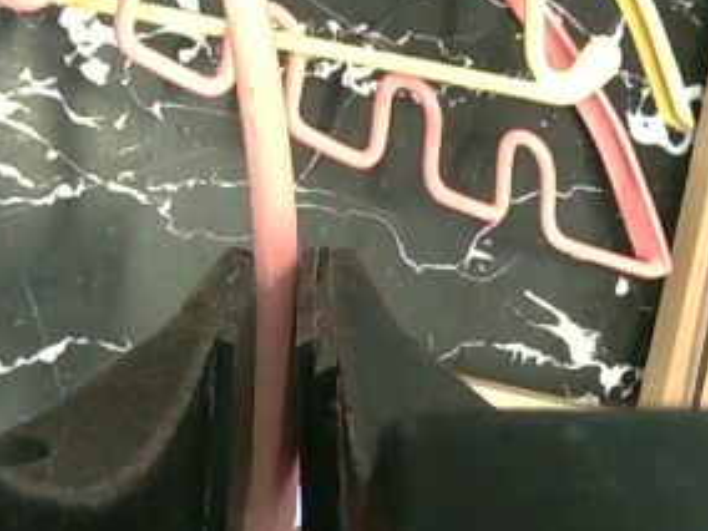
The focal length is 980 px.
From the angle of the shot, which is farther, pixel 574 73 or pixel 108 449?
pixel 574 73

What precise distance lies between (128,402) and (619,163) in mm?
268

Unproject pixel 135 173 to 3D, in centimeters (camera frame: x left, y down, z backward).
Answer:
(6.1, -2.6, -27.3)

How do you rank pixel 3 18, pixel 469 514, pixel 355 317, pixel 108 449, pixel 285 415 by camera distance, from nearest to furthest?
pixel 469 514 < pixel 108 449 < pixel 355 317 < pixel 285 415 < pixel 3 18

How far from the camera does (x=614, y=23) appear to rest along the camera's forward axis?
1.087ft

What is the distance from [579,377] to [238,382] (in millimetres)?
236

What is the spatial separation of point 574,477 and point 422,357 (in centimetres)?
6.6

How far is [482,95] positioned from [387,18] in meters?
0.041

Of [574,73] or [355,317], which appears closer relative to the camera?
[355,317]

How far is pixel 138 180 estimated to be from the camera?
0.273 m

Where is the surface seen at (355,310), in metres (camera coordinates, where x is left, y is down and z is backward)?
(0.000, 0.005, -0.113)

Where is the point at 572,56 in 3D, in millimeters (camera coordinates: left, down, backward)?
(-73, -70, -323)

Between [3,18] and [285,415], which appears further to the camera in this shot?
[3,18]

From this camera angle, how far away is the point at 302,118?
0.290 meters

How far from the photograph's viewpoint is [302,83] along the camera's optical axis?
0.948 feet

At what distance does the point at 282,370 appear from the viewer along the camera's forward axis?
136 mm

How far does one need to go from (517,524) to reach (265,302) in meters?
0.105

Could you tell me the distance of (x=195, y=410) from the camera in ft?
0.291

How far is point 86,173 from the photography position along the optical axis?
0.268 meters

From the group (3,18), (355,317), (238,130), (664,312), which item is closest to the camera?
(355,317)

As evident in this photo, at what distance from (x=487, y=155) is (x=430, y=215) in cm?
2.8

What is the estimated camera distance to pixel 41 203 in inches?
10.39

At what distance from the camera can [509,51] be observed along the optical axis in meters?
0.316
